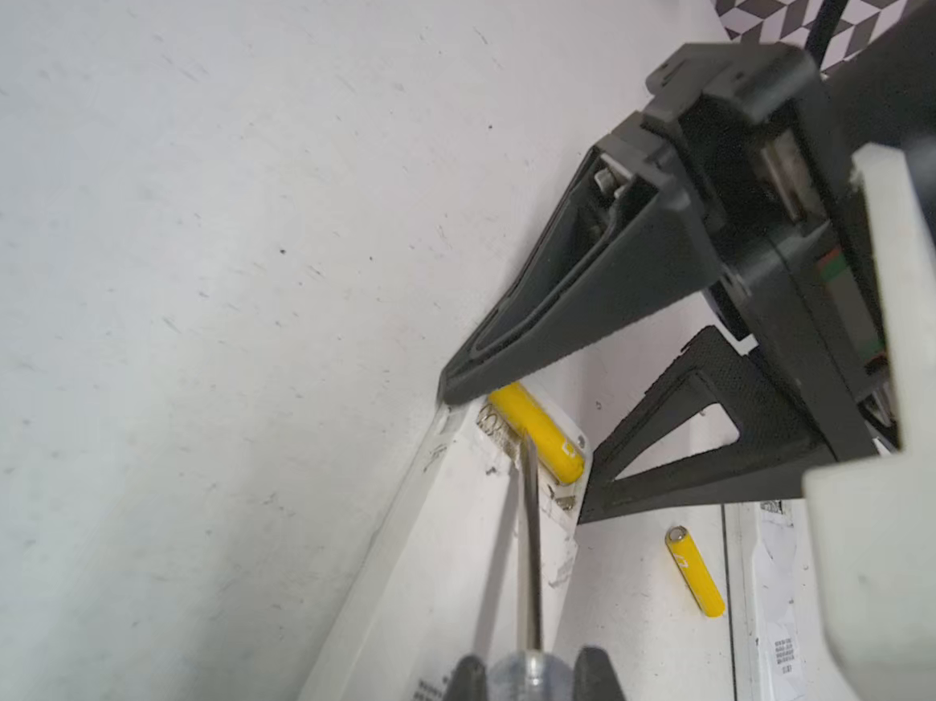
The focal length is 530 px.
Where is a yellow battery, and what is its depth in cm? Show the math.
Location: (681, 544)
Edge pixels: (672, 527), (716, 615)
Size in pixels = √((716 - 672)² + (615 - 527)²) = 98 px
Actual size ≈ 4.2 cm
Depth = focal length × actual size / size in pixels = 530 × 4.2 / 98 = 22.7 cm
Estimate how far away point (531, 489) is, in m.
0.137
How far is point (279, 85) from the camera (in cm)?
13.0
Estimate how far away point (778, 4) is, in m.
0.479
